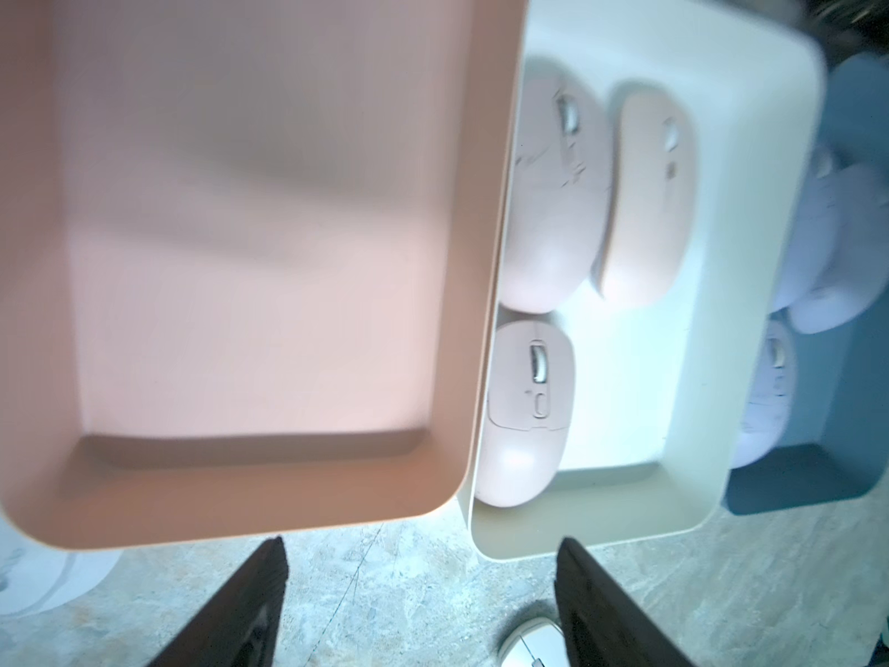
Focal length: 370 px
Question: Are the gripper fingertips closer than 200mm to the white mouse near [532, 369]?
Answer: yes

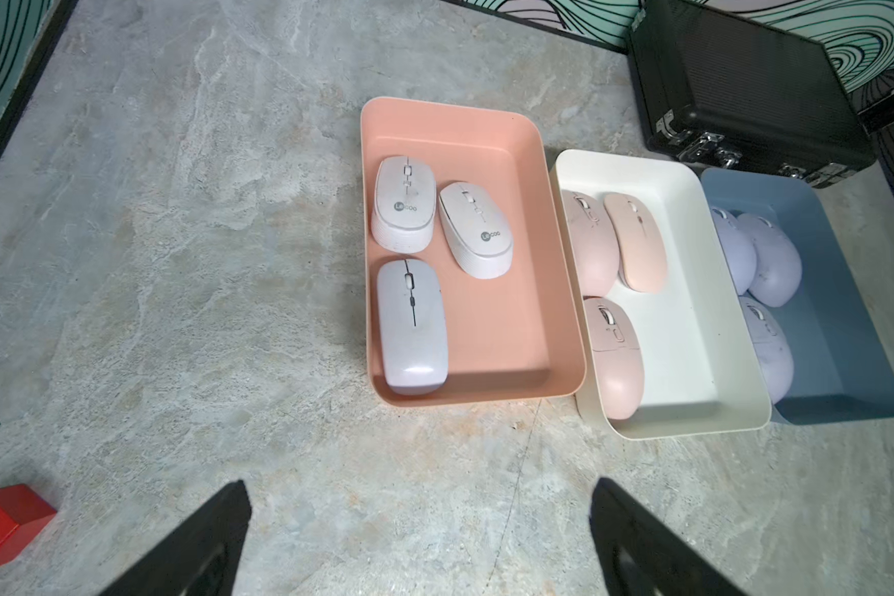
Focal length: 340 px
Question: Are the gripper fingertips closer than 300mm to the red cube near [16, 520]?
Answer: yes

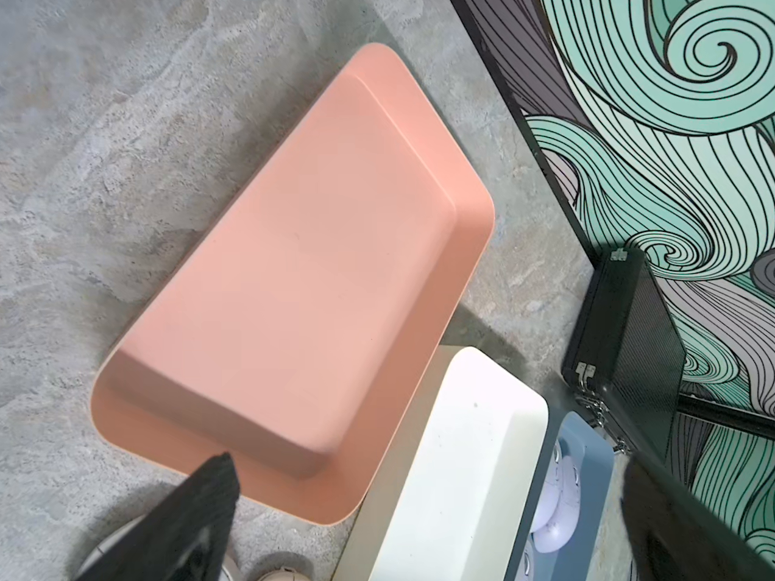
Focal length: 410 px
Question: Are the gripper fingertips closer than 490mm to the pink tray near [271, 358]?
Answer: yes

